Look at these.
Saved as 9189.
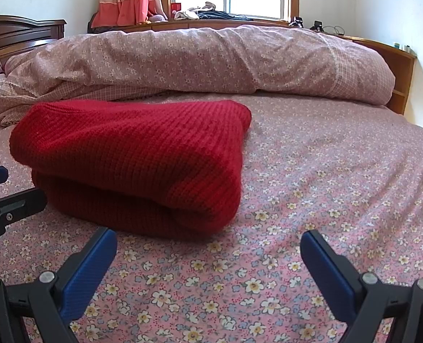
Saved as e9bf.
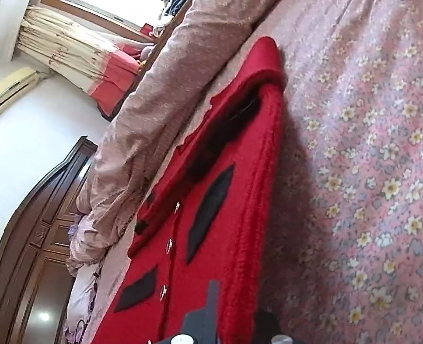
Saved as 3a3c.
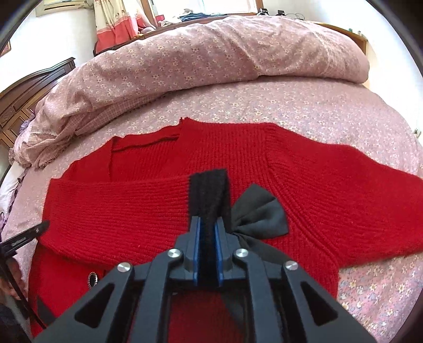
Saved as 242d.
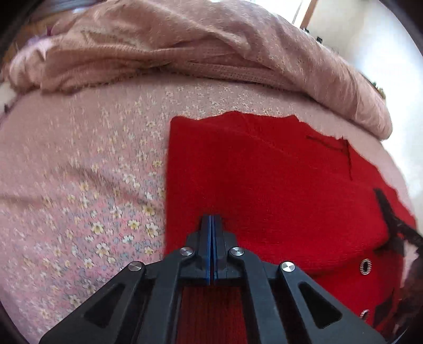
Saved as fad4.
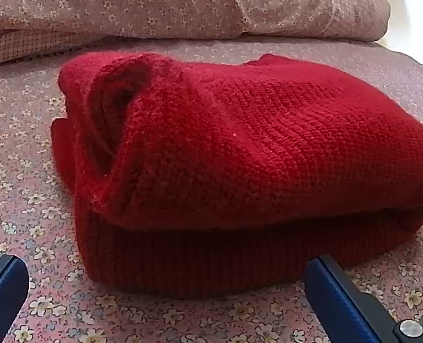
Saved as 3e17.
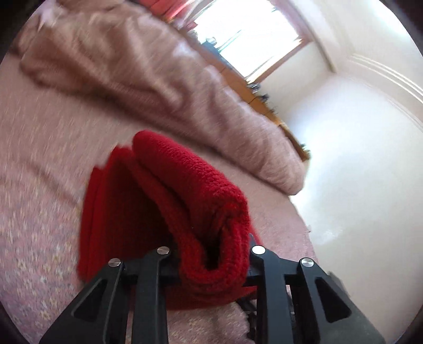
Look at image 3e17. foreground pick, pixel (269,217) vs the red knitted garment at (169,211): red knitted garment at (169,211)
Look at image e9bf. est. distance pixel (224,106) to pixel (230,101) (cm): 1.4
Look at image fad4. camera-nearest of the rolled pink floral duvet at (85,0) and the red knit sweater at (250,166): red knit sweater
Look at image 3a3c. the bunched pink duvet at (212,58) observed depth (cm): 26.3
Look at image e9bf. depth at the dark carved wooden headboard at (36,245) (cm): 142.7
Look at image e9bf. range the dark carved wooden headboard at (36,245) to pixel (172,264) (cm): 160.8
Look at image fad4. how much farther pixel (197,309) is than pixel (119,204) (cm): 5.4
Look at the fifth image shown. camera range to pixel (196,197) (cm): 10.3
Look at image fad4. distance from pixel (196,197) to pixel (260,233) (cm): 6.1
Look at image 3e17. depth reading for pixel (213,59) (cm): 164.9
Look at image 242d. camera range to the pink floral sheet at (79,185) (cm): 11.8
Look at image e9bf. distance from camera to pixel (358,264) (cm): 11.8
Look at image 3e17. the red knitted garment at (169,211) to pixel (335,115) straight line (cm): 272.4
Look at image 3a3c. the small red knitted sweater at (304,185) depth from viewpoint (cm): 13.0
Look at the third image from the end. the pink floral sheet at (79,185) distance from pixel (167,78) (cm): 22.9
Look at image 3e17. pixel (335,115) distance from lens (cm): 180.3
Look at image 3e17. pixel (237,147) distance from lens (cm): 48.5
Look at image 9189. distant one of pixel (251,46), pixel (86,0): pixel (86,0)
